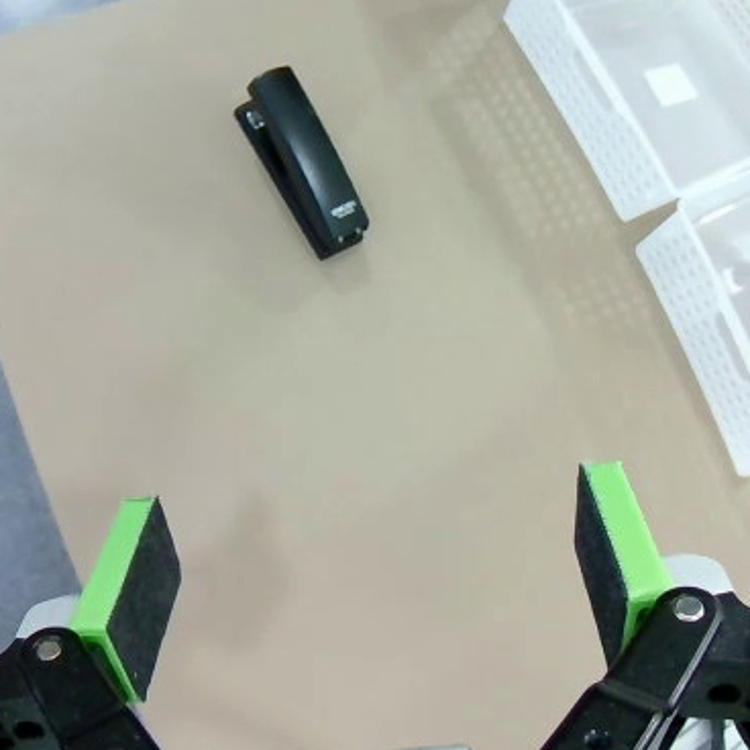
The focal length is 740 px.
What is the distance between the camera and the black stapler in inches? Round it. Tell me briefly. I'd estimate 17 inches.
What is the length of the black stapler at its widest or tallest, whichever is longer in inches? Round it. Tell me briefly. Maybe 5 inches.
